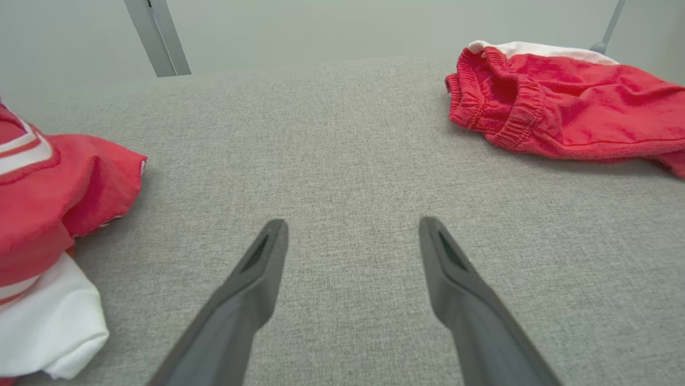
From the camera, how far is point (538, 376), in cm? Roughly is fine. 6 cm.
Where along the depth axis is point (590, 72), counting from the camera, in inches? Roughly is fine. 11 in.
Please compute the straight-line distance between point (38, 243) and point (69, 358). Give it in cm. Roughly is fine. 5 cm.
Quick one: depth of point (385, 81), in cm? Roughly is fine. 34 cm.
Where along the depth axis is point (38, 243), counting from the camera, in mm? 139 mm.
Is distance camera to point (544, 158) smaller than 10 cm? No.
